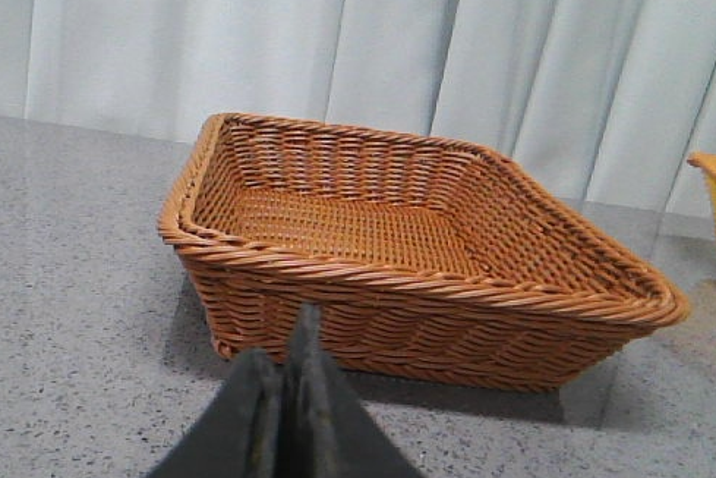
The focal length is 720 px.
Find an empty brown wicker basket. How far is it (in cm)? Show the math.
Location: (406, 302)
Endpoints: (159, 227), (672, 285)
Apparent span = √((672 - 159)² + (285 - 227)²) = 516 px
True span ≈ 23.8 cm
Depth = focal length · true span / apparent span = 720 · 23.8 / 516 = 33.2 cm
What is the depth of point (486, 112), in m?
0.77
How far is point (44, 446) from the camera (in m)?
0.27
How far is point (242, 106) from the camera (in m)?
0.77
